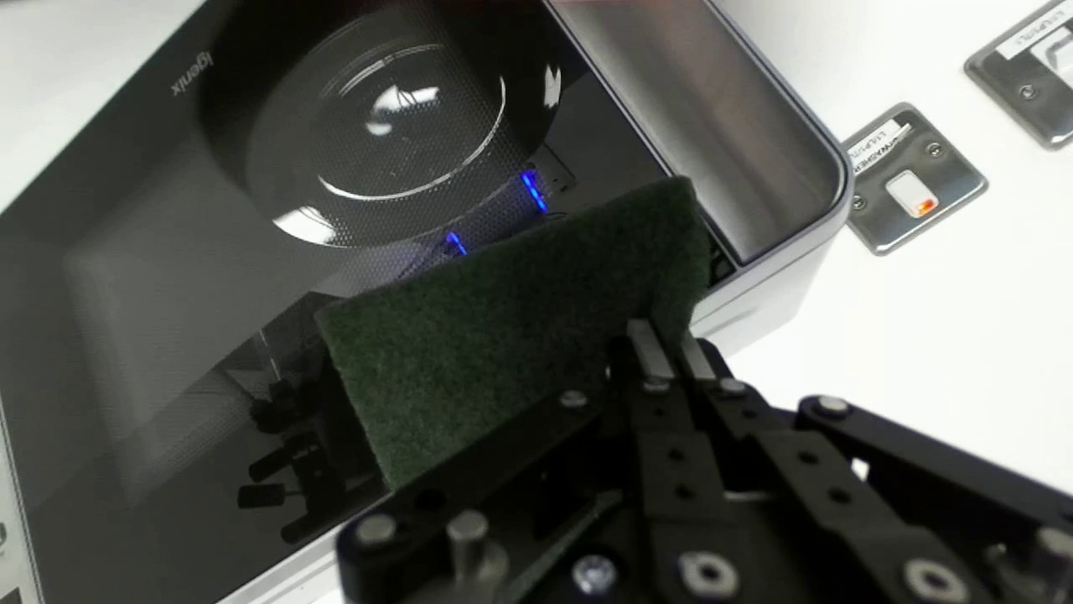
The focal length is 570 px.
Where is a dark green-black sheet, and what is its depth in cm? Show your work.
Location: (510, 335)
Edges: (350, 404), (709, 242)
Size in the image = √((709 − 350)² + (404 − 242)²) = 394 px
True size ≈ 11.6 cm
Distance = focal length × true size / size in the image = 570 × 11.6 / 394 = 16.8 cm
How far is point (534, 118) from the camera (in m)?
0.202
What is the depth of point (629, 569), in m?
0.077
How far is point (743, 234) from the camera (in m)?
0.163
